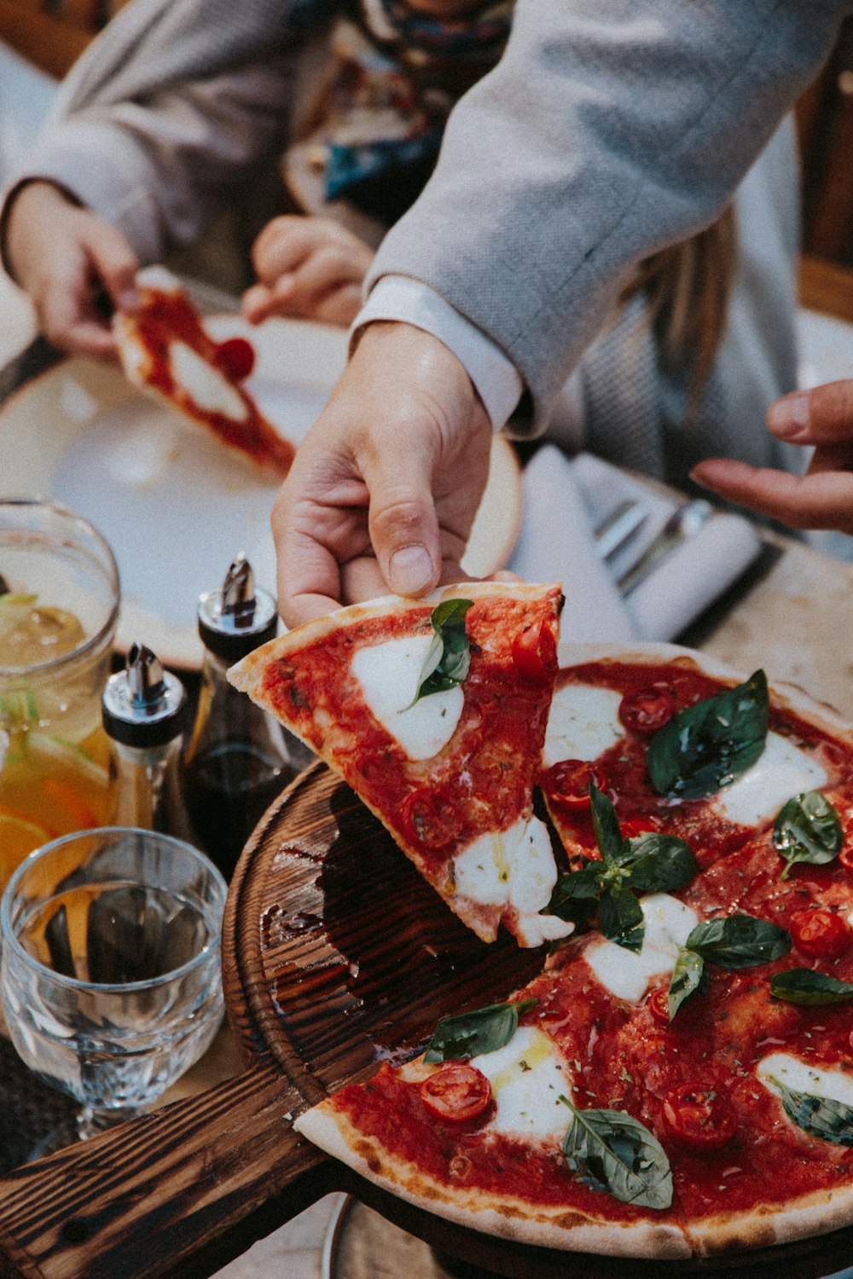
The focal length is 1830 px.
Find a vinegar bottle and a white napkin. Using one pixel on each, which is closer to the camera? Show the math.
Vinegar bottle: pixel (235, 724), depth ≈ 83.8 cm
White napkin: pixel (594, 580), depth ≈ 101.7 cm
Comparison: 83.8 < 101.7
Answer: vinegar bottle
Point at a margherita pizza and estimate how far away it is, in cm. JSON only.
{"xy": [436, 733], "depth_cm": 79.8}
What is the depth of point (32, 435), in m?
1.081
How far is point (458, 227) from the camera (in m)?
0.888
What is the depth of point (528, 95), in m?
0.906
